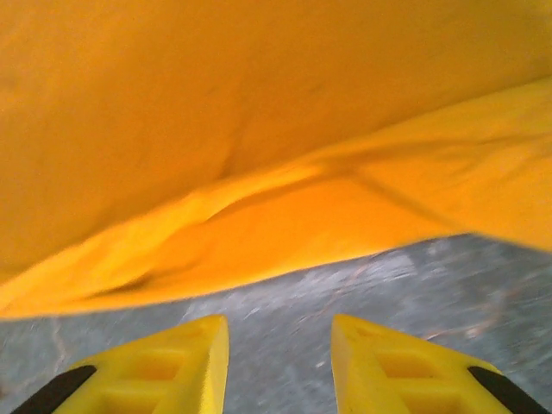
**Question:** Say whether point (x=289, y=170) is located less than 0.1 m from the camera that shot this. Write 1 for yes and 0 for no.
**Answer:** 0

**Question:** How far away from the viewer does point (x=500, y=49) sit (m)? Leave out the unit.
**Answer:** 0.169

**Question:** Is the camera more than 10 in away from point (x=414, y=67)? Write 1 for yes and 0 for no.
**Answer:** 0

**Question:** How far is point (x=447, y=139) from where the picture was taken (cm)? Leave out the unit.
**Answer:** 17.7

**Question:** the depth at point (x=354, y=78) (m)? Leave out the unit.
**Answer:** 0.181

